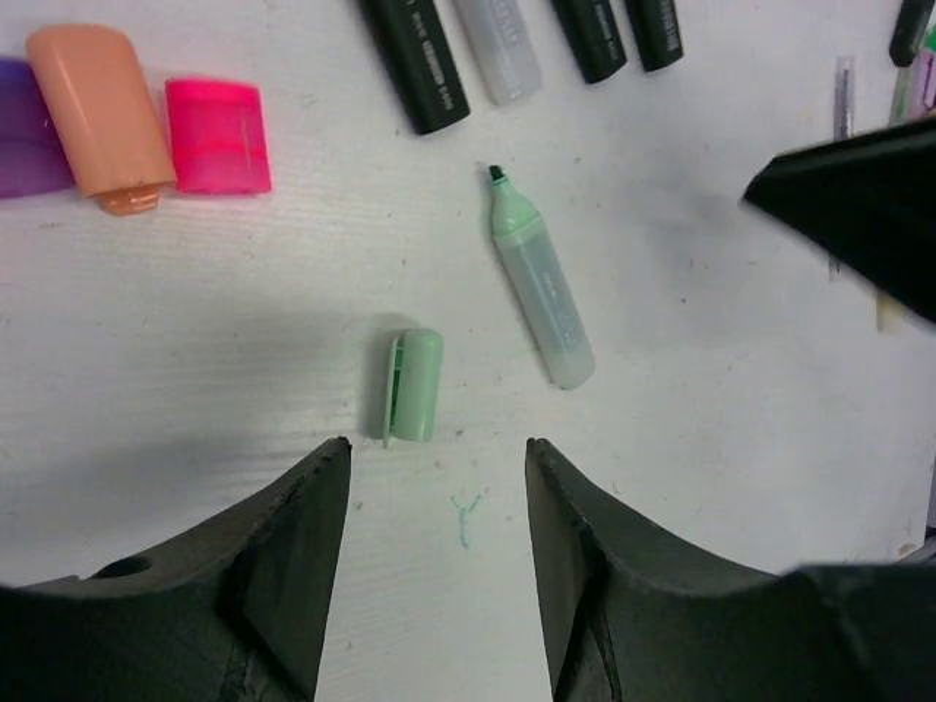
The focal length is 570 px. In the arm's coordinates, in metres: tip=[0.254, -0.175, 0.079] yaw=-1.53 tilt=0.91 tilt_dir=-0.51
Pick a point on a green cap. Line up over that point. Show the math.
Green cap: at (407, 420)
Spot straight below the gripper: (343, 405)
Gap right in the picture ≈ 0.017 m
Gap up in the picture ≈ -0.005 m
Picture right, in the arm's axes = (cos(yaw), sin(yaw)) = (cos(-1.53), sin(-1.53)) = (0.041, -0.999)
Picture up, in the arm's axes = (-sin(yaw), cos(yaw)) = (0.999, 0.041)
Move = gap right × picture right + gap up × picture up = 0.017 × (0.041, -0.999) + (-0.005) × (0.999, 0.041) = (-0.004, -0.017) m
Goal = tip + move = (0.254, -0.175) + (-0.004, -0.017) = (0.250, -0.192) m
Distance to move = √((-0.004)² + (-0.017)²) = 0.017 m
Lined up already (within 0.02 m)? 0.017 < 0.02, so yes
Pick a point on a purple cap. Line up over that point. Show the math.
Purple cap: at (34, 167)
Spot straight below the gripper: (343, 405)
Gap right in the picture ≈ -0.085 m
Gap up in the picture ≈ 0.071 m
Picture right, in the arm's axes = (cos(yaw), sin(yaw)) = (cos(-1.53), sin(-1.53)) = (0.041, -0.999)
Picture up, in the arm's axes = (-sin(yaw), cos(yaw)) = (0.999, 0.041)
Move = gap right × picture right + gap up × picture up = -0.085 × (0.041, -0.999) + 0.071 × (0.999, 0.041) = (0.067, 0.088) m
Goal = tip + move = (0.254, -0.175) + (0.067, 0.088) = (0.321, -0.087) m
Distance to move = √(0.067² + 0.088²) = 0.111 m
Lined up already (within 0.02 m)? 0.111 ≥ 0.02, so no
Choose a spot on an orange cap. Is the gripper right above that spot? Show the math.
Orange cap: at (85, 66)
Spot straight below the gripper: (343, 405)
Gap right in the picture ≈ -0.073 m
Gap up in the picture ≈ 0.095 m
Picture right, in the arm's axes = (cos(yaw), sin(yaw)) = (cos(-1.53), sin(-1.53)) = (0.041, -0.999)
Picture up, in the arm's axes = (-sin(yaw), cos(yaw)) = (0.999, 0.041)
Move = gap right × picture right + gap up × picture up = -0.073 × (0.041, -0.999) + 0.095 × (0.999, 0.041) = (0.092, 0.077) m
Goal = tip + move = (0.254, -0.175) + (0.092, 0.077) = (0.346, -0.098) m
Distance to move = √(0.092² + 0.077²) = 0.120 m
Lined up (within 0.02 m)? 0.120 ≥ 0.02, so no
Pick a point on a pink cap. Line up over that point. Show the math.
Pink cap: at (215, 117)
Spot straight below the gripper: (343, 405)
Gap right in the picture ≈ -0.043 m
Gap up in the picture ≈ 0.090 m
Picture right, in the arm's axes = (cos(yaw), sin(yaw)) = (cos(-1.53), sin(-1.53)) = (0.041, -0.999)
Picture up, in the arm's axes = (-sin(yaw), cos(yaw)) = (0.999, 0.041)
Move = gap right × picture right + gap up × picture up = -0.043 × (0.041, -0.999) + 0.090 × (0.999, 0.041) = (0.088, 0.047) m
Goal = tip + move = (0.254, -0.175) + (0.088, 0.047) = (0.342, -0.128) m
Distance to move = √(0.088² + 0.047²) = 0.100 m
Lined up already (within 0.02 m)? 0.100 ≥ 0.02, so no
